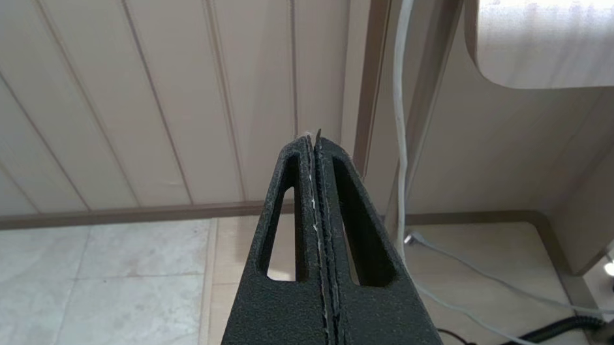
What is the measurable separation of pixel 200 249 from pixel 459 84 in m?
0.676

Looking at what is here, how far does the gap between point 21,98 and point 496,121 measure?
90.7cm

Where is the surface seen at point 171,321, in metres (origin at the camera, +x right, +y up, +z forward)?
(-0.290, -0.321, 0.919)

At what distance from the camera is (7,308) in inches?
37.29

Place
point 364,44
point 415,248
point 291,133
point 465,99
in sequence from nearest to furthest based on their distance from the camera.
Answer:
point 364,44
point 465,99
point 291,133
point 415,248

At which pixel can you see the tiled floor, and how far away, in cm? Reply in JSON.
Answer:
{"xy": [19, 304], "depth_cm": 95.1}

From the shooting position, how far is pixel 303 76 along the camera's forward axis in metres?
0.802

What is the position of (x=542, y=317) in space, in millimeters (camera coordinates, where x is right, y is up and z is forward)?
(494, -306, 949)

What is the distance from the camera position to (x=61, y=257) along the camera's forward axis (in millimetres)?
1024

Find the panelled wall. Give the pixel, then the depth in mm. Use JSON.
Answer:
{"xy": [84, 70], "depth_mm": 750}

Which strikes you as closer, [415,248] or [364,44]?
[364,44]

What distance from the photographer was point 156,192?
1.038 m

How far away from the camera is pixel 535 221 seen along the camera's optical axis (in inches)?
42.89

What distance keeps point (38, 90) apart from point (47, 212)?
42.0cm

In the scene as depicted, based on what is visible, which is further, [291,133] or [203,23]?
[291,133]

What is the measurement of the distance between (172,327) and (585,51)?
2.892 ft

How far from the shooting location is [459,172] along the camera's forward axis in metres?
0.971

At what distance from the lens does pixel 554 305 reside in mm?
966

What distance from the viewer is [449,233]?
107.0cm
